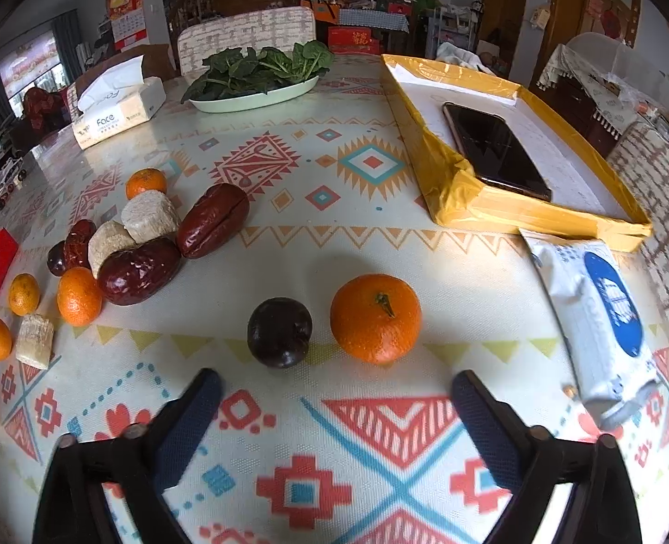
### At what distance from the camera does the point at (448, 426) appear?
9.9 centimeters from the camera.

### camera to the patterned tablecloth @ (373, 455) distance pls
It's about 9.4 centimeters away.

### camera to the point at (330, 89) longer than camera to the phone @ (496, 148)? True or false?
true

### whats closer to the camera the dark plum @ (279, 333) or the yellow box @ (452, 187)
The dark plum, I think.

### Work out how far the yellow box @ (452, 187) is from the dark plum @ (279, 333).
About 11.1 centimeters apart.

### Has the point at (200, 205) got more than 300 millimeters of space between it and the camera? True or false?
false

